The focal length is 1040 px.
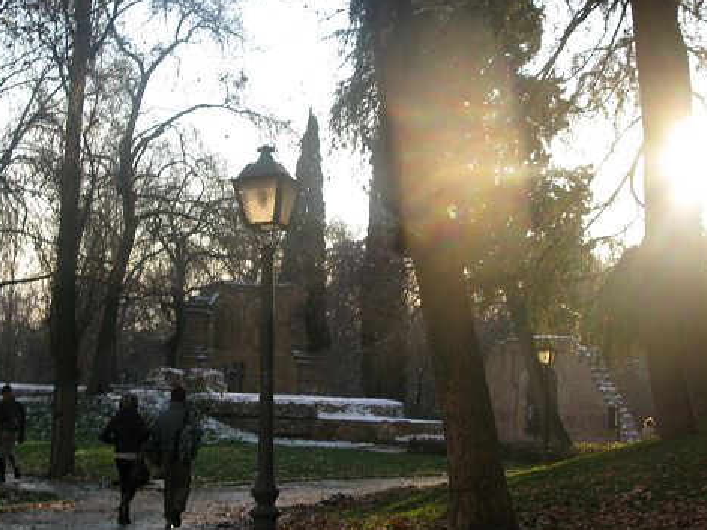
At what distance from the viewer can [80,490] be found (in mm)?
19095

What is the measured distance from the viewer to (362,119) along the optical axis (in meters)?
13.6

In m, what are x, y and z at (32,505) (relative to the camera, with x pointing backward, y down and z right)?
(-15.77, 3.63, -4.87)

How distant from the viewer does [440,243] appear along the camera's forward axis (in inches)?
373

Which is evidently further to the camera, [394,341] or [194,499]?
[394,341]

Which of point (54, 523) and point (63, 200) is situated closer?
point (54, 523)

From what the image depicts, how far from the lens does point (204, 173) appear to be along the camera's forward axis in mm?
28782

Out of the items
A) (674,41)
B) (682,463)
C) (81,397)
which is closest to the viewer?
(682,463)

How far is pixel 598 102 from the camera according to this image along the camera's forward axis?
15.5m

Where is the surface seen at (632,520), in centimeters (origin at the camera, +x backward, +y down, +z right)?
(-958, 229, 251)

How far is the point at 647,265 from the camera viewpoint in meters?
14.0

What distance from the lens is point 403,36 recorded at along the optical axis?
9473 millimetres

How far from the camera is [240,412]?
132 ft

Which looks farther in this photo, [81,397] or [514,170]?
[81,397]

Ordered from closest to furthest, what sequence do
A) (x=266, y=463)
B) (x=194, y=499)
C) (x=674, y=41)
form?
(x=266, y=463)
(x=674, y=41)
(x=194, y=499)

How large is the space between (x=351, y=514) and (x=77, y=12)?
8263 millimetres

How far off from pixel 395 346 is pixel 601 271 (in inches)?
1242

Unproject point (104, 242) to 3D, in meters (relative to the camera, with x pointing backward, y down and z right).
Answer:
(-22.26, -0.48, -5.39)

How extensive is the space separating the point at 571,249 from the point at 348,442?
2504cm

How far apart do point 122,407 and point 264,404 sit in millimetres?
6183

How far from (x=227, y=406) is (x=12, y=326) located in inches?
1736

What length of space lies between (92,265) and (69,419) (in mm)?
3179

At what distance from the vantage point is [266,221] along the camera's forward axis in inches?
367
